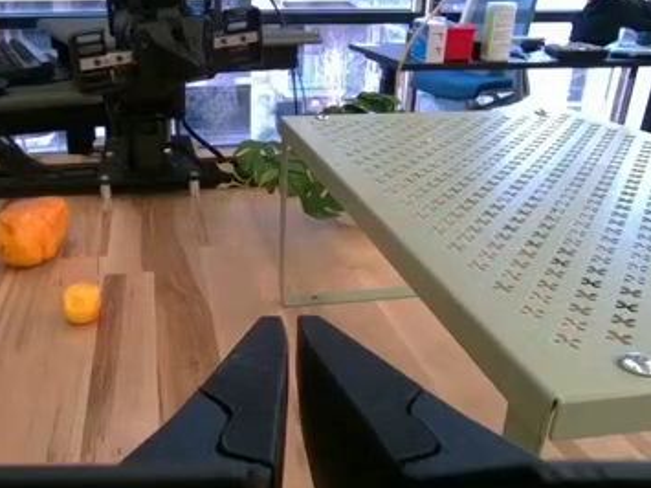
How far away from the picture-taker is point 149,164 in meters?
0.705

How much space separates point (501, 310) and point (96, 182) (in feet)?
2.018

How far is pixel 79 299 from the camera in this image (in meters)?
0.429

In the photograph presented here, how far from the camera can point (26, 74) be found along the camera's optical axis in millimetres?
987

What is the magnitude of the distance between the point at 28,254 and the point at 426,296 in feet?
1.359

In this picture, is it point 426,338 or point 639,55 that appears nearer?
point 426,338

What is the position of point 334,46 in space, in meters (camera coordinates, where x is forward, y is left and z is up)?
(3.609, -0.045, 1.194)

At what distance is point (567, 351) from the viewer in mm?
167

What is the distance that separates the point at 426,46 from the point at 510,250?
92.83 inches

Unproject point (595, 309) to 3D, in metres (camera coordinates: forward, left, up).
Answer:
(0.191, -0.080, -0.019)

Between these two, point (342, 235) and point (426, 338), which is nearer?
point (426, 338)

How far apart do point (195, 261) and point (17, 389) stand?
0.718ft

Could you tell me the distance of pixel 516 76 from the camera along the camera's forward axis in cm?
344.3

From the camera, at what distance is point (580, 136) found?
40.8 centimetres

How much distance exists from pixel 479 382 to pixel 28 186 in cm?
55.7

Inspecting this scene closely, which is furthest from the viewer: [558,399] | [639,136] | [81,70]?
[81,70]

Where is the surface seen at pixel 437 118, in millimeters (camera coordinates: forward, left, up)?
(441, -79, 91)

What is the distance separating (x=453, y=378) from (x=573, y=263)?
0.207 m

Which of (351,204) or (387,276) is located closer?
(351,204)

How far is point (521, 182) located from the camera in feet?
1.012

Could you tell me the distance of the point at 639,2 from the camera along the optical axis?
119.78 inches

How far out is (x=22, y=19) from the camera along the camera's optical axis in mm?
3072

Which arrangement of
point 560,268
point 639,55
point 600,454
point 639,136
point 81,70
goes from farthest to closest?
point 639,55
point 81,70
point 639,136
point 600,454
point 560,268
